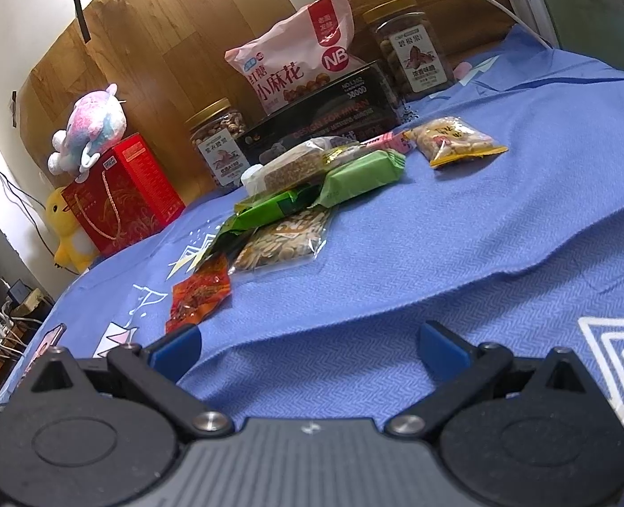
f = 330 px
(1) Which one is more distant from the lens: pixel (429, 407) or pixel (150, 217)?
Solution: pixel (150, 217)
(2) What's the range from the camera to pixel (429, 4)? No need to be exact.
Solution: 43 centimetres
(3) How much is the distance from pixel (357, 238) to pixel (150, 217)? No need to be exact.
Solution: 50 centimetres
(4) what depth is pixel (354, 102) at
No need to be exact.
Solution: 35 centimetres
